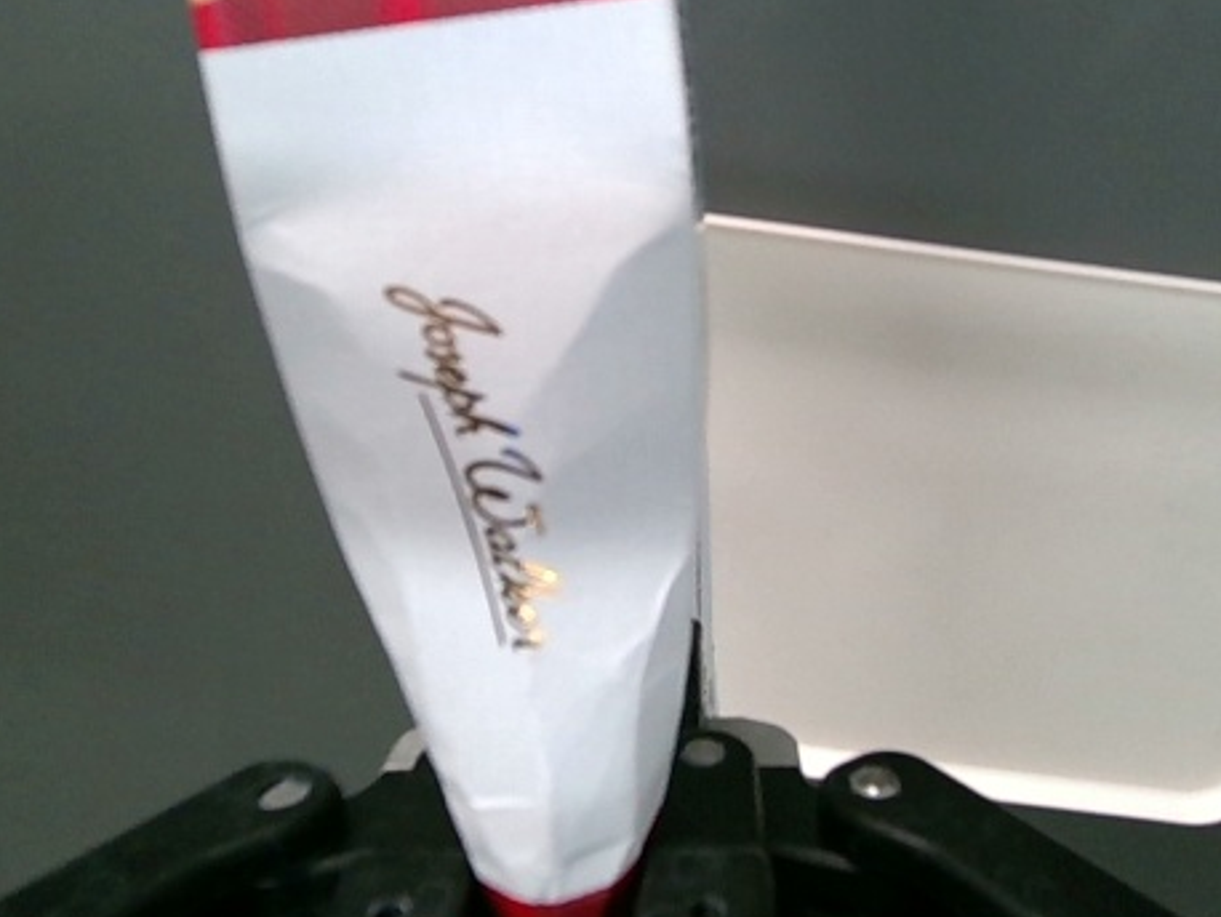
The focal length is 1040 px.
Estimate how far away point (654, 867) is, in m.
0.090
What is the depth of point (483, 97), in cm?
7.8
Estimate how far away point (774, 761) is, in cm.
12.8
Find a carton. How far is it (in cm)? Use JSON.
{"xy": [470, 398], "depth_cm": 8.3}
